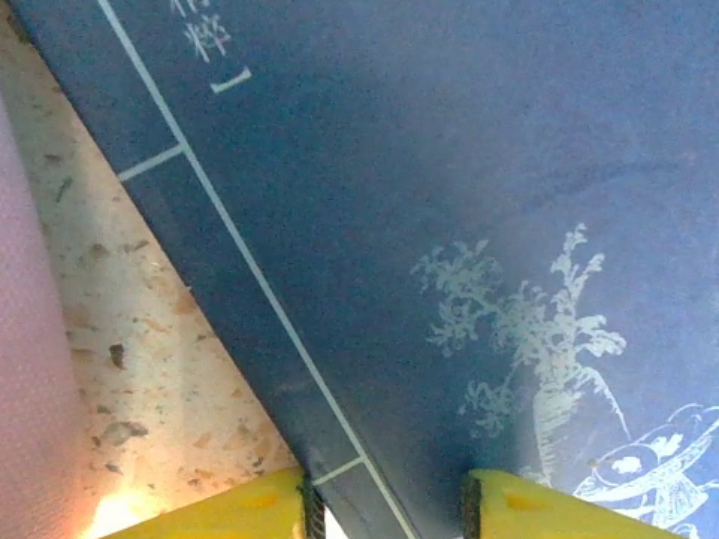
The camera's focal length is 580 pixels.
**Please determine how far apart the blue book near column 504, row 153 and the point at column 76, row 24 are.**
They're about 5.2 cm apart.

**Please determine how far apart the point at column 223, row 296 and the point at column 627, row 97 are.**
They're about 6.0 cm apart.

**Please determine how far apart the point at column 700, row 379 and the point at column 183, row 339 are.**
They're about 8.3 cm apart.

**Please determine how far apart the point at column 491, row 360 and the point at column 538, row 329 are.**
They're about 0.8 cm apart.

